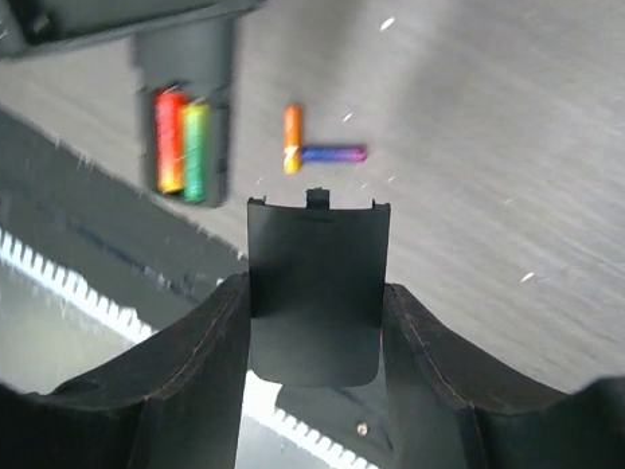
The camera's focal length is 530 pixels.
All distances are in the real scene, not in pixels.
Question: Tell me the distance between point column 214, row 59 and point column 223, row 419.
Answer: roughly 12.8 centimeters

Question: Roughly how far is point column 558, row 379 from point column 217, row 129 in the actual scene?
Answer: I get 30.0 centimeters.

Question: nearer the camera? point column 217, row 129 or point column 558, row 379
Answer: Point column 217, row 129, it seems.

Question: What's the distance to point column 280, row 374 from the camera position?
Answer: The depth is 15.8 centimeters.

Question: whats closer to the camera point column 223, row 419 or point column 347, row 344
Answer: Point column 223, row 419, it seems.

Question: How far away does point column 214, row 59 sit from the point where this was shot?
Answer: It's about 18.3 centimeters away.

